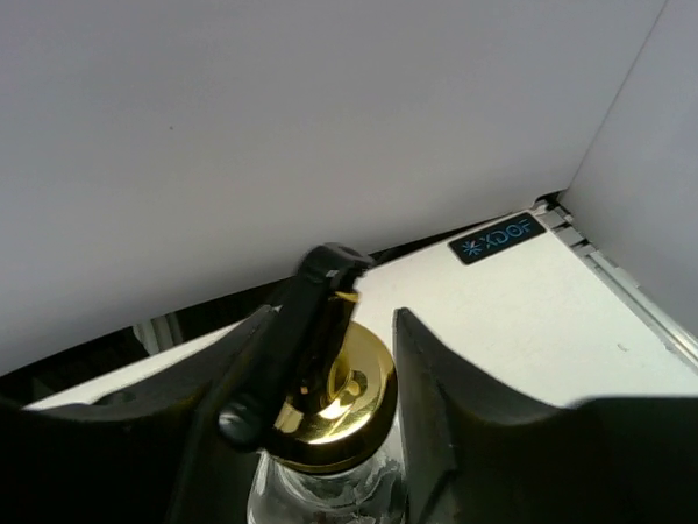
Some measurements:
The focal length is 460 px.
Depth of point (x=666, y=278) from the viewer? Reply in plain English.
Somewhere near 45.9 centimeters.
Depth of point (x=542, y=13) from the viewer? Reply in plain English.
Somewhere near 33.1 centimeters.
Depth of point (x=270, y=290) from the viewer? Reply in plain English.
Somewhere near 46.1 centimeters.
Depth of point (x=190, y=239) from the viewer? Reply in plain English.
Somewhere near 37.1 centimeters.
Depth of point (x=61, y=148) from the viewer? Reply in plain English.
Somewhere near 27.1 centimeters.
Depth of point (x=419, y=150) from the viewer? Reply in plain English.
Somewhere near 39.4 centimeters.
